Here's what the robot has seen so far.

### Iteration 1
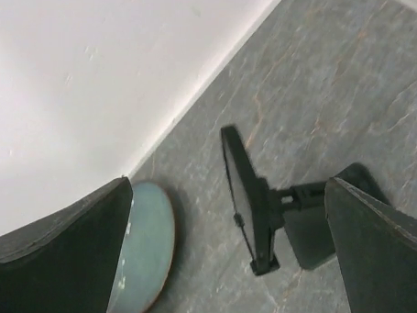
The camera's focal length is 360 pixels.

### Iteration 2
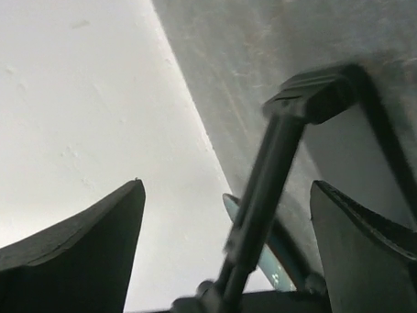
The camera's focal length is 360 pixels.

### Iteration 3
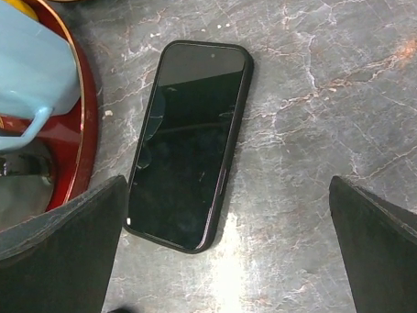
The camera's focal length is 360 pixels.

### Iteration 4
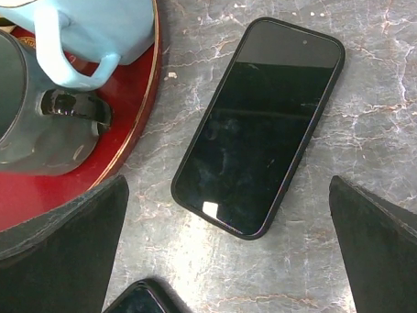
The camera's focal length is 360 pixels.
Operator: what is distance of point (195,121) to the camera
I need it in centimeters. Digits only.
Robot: 27.2
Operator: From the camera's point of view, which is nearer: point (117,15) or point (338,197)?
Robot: point (338,197)
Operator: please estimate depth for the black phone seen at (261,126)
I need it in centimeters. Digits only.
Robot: 24.5
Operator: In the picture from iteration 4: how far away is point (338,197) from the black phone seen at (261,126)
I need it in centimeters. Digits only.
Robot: 11.5
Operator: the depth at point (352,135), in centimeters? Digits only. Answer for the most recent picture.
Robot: 23.5
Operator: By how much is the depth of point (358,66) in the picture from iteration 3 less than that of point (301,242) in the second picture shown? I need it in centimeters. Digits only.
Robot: 15.1
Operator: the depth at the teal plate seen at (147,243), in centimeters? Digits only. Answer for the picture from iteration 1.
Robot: 58.6
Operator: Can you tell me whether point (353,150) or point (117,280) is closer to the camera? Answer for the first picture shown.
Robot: point (353,150)
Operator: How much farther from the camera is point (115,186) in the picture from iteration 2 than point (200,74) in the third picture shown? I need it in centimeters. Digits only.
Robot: 29.4
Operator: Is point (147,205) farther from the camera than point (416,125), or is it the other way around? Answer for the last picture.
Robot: point (147,205)
